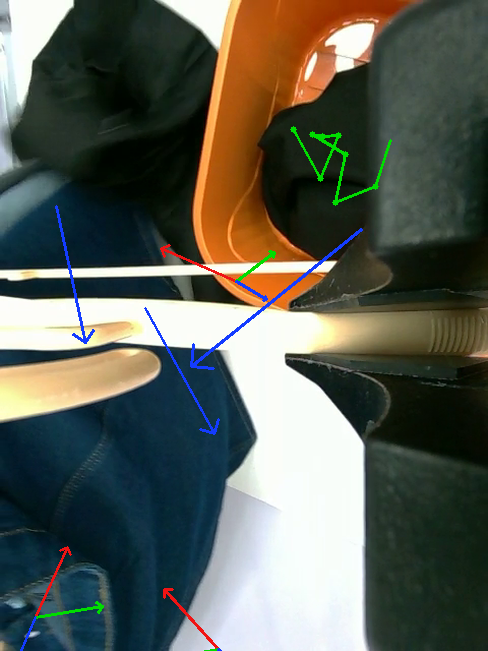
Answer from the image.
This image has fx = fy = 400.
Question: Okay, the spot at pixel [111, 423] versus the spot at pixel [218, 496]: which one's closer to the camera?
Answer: the spot at pixel [111, 423]

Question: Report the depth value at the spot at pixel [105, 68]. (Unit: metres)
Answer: 0.468 m

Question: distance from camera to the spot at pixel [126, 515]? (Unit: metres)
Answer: 0.353 m

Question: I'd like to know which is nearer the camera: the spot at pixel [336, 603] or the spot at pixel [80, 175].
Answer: the spot at pixel [80, 175]

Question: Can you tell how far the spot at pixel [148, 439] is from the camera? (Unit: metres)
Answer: 0.401 m

